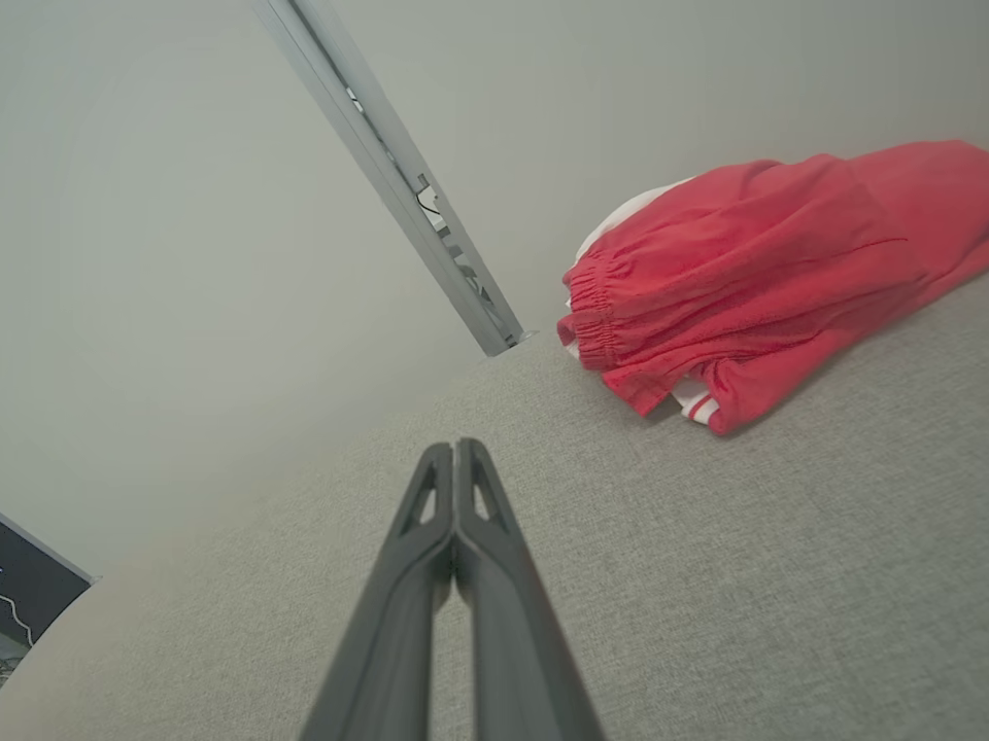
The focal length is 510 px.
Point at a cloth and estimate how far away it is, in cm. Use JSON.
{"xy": [776, 255], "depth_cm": 21.2}
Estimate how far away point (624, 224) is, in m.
0.306
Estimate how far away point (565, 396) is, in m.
0.323
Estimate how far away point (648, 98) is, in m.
0.577
